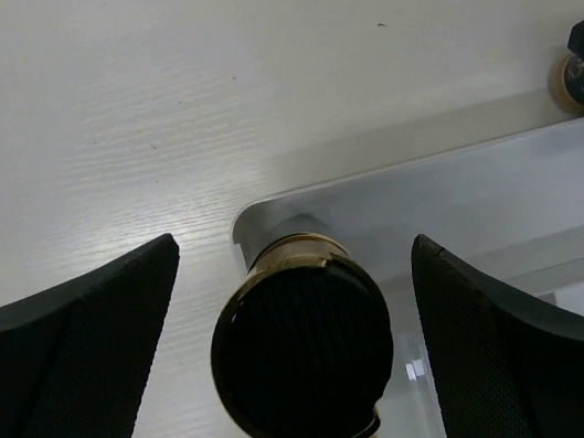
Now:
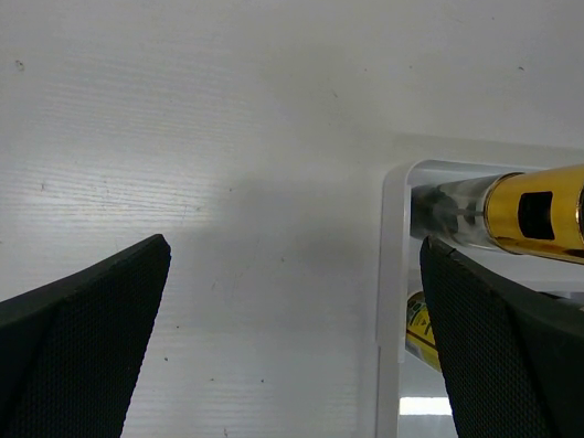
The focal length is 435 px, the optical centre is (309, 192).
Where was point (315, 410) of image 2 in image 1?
out of view
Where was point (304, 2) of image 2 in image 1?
[81, 52]
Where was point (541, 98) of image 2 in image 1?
[418, 55]
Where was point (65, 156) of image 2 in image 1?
out of view
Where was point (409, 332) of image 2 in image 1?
hidden
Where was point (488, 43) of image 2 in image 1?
[325, 11]
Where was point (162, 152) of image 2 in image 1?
out of view
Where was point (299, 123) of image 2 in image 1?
[120, 195]
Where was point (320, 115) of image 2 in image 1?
[141, 177]
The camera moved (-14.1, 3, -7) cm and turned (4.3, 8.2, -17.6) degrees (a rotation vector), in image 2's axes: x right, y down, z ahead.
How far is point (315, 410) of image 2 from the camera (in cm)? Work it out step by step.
In image 1: out of view, so can't triangulate
Depth ≈ 30.7 cm
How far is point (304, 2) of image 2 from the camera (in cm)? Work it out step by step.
In image 1: (81, 52)
Lens distortion: small
Without the rotation = (81, 52) rotated by (-4.3, -8.2, 17.6) degrees = (57, 2)
Shift in x = 57 - 304 = -247 px
Pixels from centre = 57 - 309 = -252 px
Depth = (focal length × move right - pixels from centre × move ahead) / shift = (435 × (-14.1) - (-252) × (-7)) / (-247) = (-6133.5 - 1764) / (-247) = -7897.5 / (-247) = 32.0 cm
